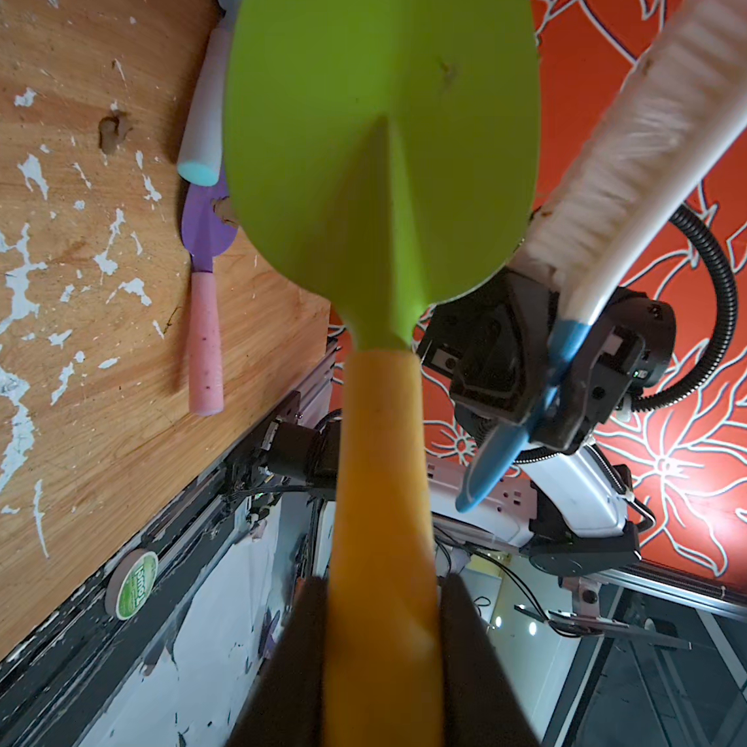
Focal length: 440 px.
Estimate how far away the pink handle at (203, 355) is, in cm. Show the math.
Real span ≈ 10.3 cm
Edges: (199, 272), (207, 415)
Span in pixels = √((207 − 199)² + (415 − 272)²) = 143 px
Depth = focal length × real span / span in pixels = 440 × 10.3 / 143 = 31.7 cm
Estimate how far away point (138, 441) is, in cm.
31.8
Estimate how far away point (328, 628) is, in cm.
7.5
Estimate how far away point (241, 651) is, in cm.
64.1
